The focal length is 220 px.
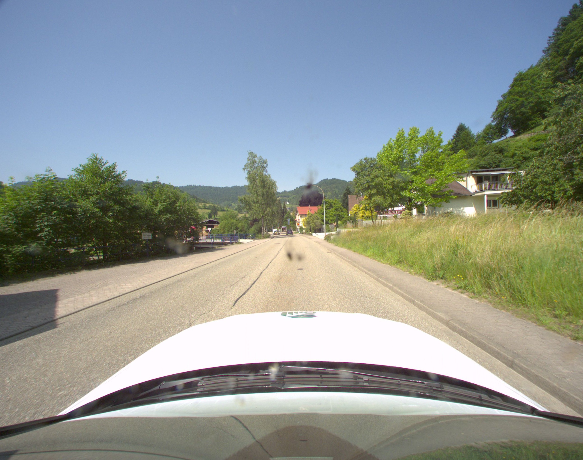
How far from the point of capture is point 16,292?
7388 millimetres

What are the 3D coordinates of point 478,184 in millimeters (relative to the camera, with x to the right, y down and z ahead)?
(21257, -5031, 25273)

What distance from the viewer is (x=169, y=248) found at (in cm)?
1827

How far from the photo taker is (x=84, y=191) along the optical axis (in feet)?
41.7

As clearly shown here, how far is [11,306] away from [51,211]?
8563mm

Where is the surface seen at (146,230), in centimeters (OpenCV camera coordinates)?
(-1311, 13, 1924)

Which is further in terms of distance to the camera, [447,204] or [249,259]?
[447,204]

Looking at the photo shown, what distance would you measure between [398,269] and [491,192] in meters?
25.5

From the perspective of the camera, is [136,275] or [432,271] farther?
[136,275]

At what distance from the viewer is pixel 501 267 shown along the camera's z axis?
13.4 feet

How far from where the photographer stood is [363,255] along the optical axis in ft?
36.1

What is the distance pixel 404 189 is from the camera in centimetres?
2604

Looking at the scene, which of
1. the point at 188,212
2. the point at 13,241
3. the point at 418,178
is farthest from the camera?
the point at 418,178

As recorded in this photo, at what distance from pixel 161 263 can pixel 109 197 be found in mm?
5204

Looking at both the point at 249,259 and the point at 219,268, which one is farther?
the point at 249,259

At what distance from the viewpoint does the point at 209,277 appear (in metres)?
7.59

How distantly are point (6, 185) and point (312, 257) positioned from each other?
1637cm

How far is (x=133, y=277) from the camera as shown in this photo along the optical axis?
8.67 m

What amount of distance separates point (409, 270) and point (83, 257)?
16.3 meters

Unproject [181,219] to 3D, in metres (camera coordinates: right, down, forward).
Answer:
(-9.43, -0.75, 18.00)

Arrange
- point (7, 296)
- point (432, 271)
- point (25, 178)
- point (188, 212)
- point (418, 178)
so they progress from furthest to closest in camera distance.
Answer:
point (418, 178), point (188, 212), point (25, 178), point (7, 296), point (432, 271)

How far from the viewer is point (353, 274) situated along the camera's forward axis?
7383 mm

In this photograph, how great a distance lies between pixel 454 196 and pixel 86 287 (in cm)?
2826
